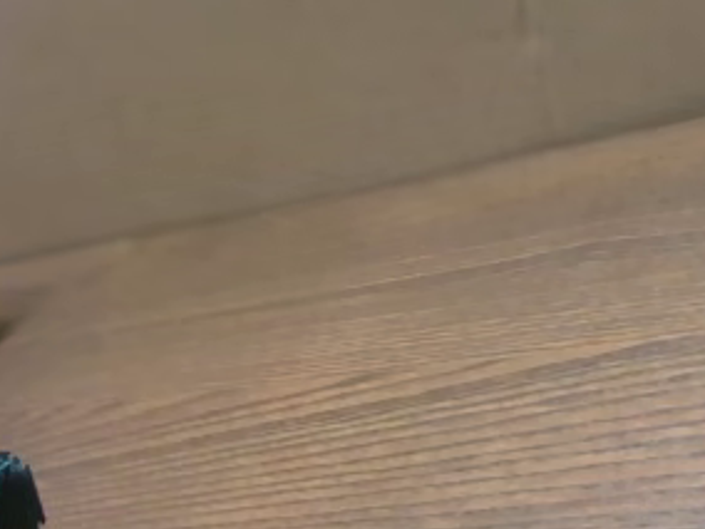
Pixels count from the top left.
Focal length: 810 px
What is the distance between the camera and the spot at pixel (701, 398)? Around 35 cm
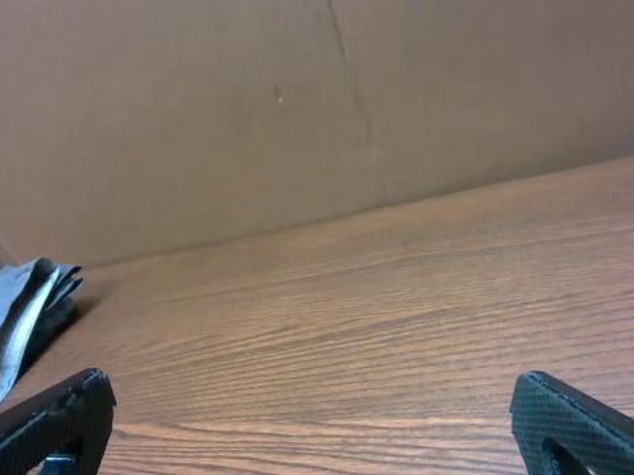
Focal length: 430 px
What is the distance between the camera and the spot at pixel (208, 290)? Around 59 cm
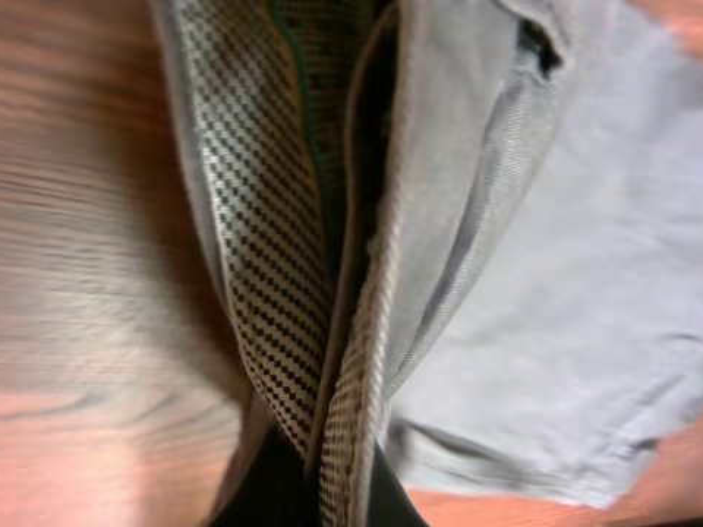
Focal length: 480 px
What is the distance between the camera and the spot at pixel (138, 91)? Around 17 cm
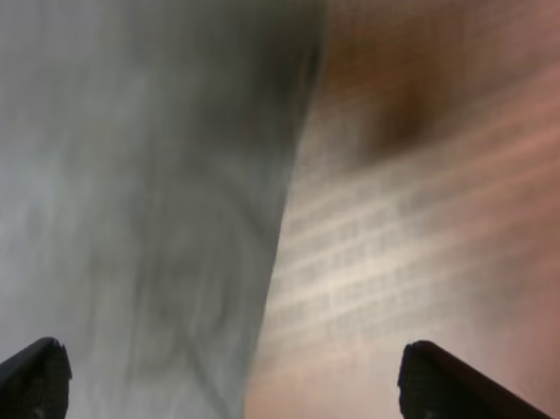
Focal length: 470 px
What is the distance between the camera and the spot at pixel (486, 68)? Around 13 cm
